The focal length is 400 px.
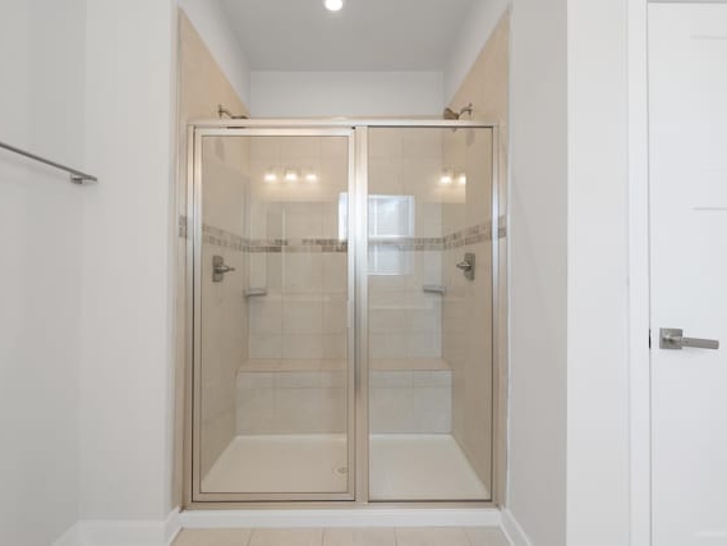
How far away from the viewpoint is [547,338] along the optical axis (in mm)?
1455

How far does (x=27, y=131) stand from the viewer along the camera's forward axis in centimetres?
135

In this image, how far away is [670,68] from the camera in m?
1.35

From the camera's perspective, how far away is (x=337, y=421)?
201cm

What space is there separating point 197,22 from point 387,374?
2.01 metres

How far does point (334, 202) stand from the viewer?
2000 mm

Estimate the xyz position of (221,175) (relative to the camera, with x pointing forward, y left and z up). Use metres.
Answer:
(1.97, 0.70, 0.48)

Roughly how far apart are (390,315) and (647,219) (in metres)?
1.10

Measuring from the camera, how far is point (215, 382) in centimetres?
198

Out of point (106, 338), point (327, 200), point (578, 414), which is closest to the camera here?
point (578, 414)

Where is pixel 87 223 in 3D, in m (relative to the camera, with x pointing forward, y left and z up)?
(1.65, 1.15, 0.21)

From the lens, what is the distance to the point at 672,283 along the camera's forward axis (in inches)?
52.7

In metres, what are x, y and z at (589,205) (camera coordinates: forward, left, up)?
(1.32, -0.72, 0.22)

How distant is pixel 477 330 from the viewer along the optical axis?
79.5 inches

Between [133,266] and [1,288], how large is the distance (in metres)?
0.46

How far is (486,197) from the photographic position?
6.46ft

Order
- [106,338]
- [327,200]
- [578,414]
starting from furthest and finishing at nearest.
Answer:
[327,200], [106,338], [578,414]

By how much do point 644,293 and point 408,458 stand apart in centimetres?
130

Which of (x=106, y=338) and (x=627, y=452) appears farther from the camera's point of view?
(x=106, y=338)

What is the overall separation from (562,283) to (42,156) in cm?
187

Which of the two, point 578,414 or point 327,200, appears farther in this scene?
point 327,200

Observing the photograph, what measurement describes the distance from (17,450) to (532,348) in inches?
72.8
